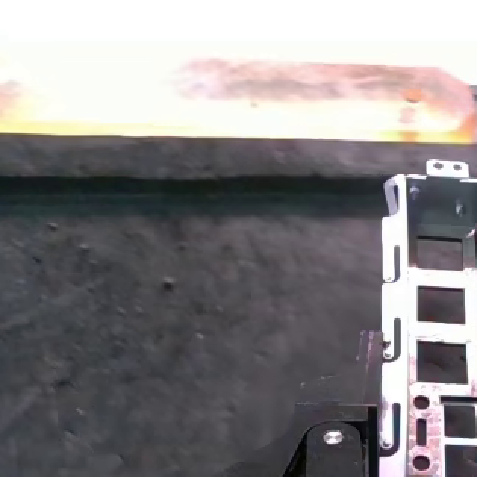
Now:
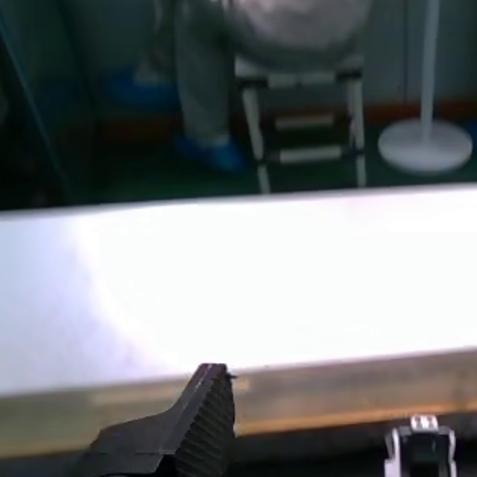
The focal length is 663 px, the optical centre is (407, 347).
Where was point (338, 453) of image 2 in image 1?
[223, 180]
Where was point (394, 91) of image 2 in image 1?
out of view
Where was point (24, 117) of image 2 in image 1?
out of view
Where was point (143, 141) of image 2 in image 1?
out of view
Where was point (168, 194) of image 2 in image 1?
out of view
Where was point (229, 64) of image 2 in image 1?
out of view
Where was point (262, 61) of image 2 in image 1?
out of view
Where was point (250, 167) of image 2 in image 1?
out of view
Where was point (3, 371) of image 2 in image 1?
out of view
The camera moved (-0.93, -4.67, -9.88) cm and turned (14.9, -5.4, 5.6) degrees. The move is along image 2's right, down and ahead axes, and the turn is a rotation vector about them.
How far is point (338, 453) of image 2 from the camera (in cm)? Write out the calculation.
Match in image 1: (223, 180)
Lens distortion: small
With the camera's turn undone = (223, 180) rotated by (-14.9, 5.4, -5.6) degrees = (287, 372)
Parallax in y = 372 - 453 = -81 px
Pixels from centre = 372 - 347 = 25 px
Depth = (focal length * move down - pixels from centre * move ahead) / parallax = (663 * (-4.67) - 25 * (-9.88)) / (-81) = (-3096.21 - (-247)) / (-81) = -2849.21 / (-81) = 35.2 cm
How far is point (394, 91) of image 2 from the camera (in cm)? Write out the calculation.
Match in image 1: out of view, so can't triangulate
Depth ~ 235.7 cm
